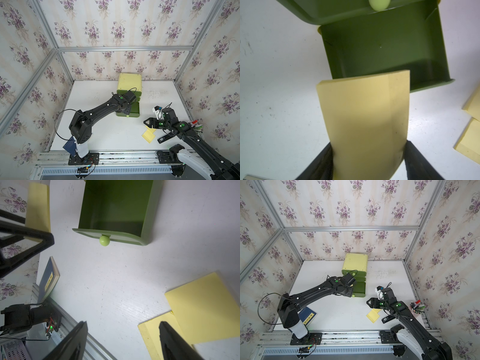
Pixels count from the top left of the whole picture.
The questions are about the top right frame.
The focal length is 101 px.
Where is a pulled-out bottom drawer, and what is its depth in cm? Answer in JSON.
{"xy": [386, 51], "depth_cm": 21.4}
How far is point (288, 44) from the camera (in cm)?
22.4
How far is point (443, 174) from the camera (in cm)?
23.2
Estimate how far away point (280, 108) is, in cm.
23.4
